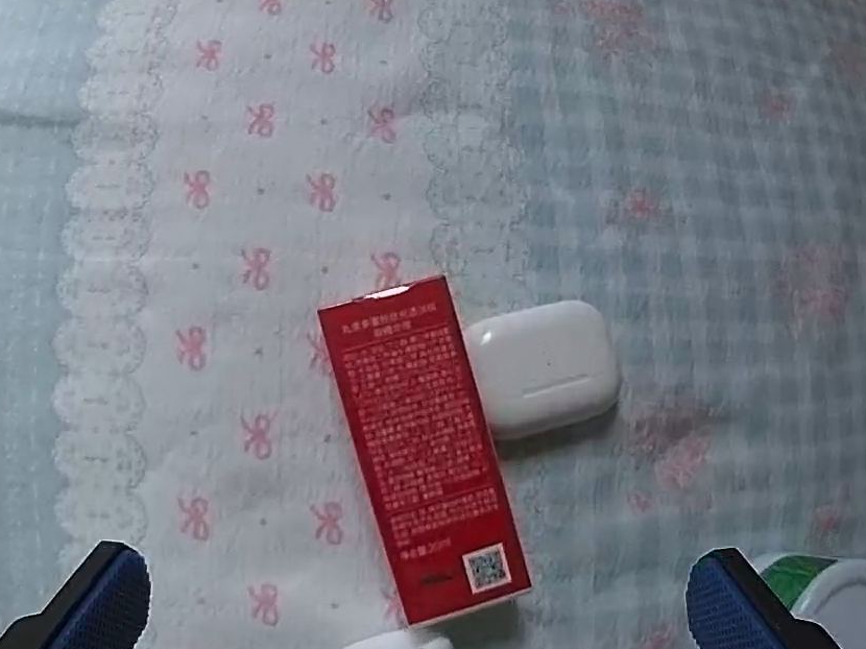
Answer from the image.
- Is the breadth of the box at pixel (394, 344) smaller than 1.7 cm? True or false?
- False
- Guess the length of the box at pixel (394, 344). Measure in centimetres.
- About 10 cm
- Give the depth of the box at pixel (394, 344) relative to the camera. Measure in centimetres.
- About 19 cm
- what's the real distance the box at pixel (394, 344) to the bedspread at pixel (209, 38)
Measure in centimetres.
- About 16 cm
